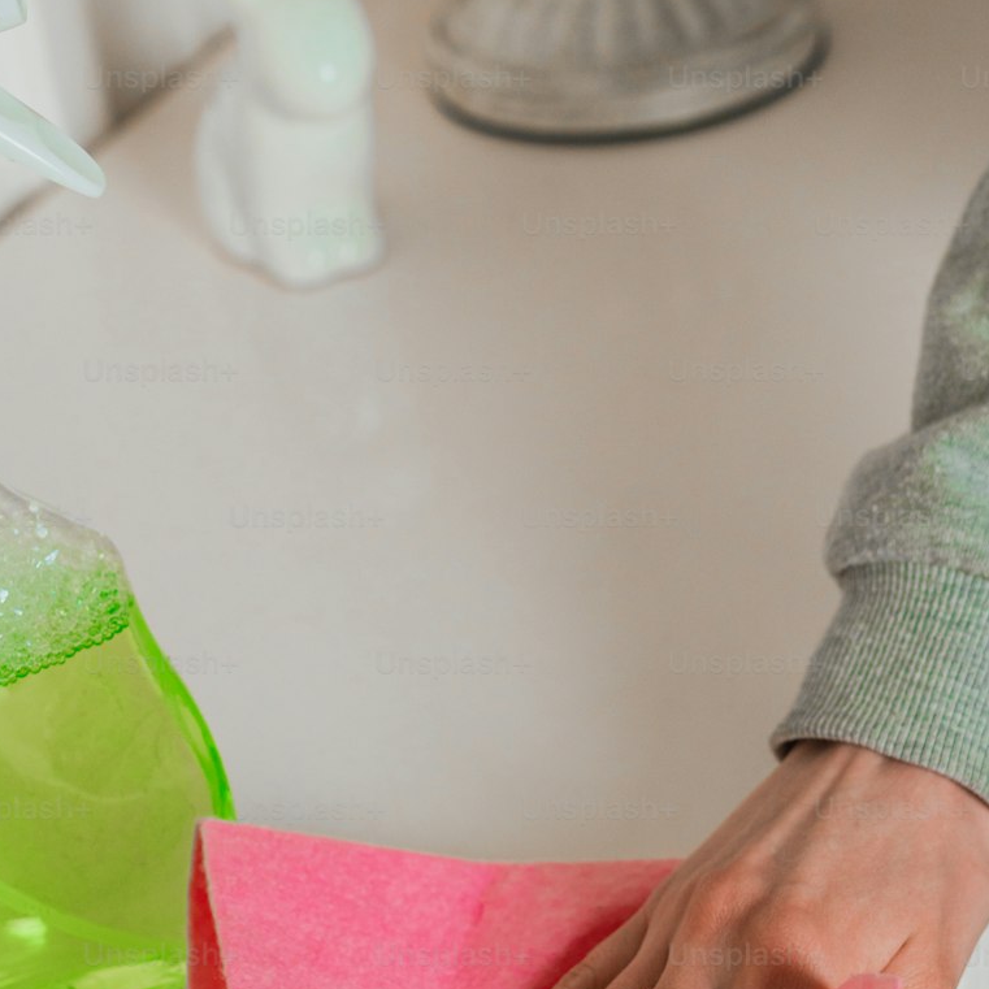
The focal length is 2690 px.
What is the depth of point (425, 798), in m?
0.803
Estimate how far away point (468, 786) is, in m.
0.806
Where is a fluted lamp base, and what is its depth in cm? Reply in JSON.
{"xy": [623, 37], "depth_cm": 120.8}
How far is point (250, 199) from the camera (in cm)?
109.6
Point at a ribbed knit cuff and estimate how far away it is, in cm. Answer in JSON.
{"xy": [938, 679], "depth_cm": 77.0}
